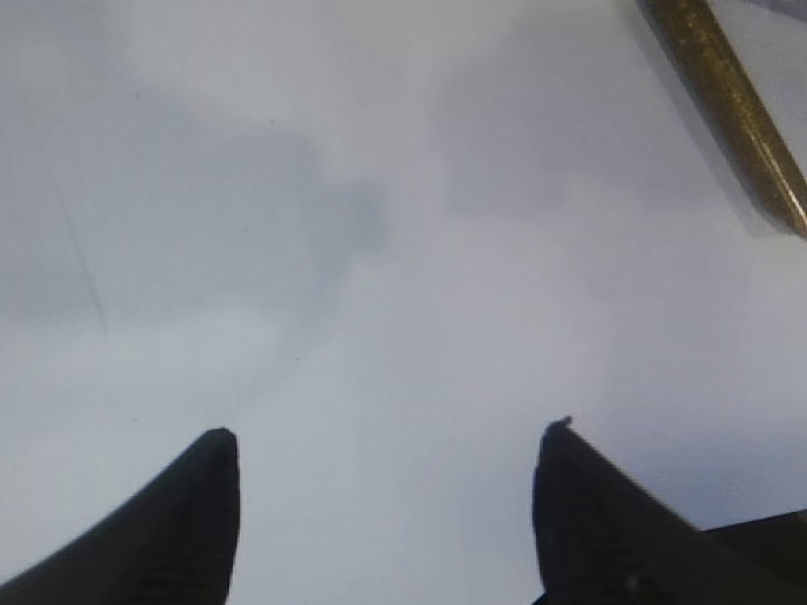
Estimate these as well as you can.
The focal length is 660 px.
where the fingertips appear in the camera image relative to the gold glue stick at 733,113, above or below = below
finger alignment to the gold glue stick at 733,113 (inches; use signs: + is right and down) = [+4.3, -2.0]
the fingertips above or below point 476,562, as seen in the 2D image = above
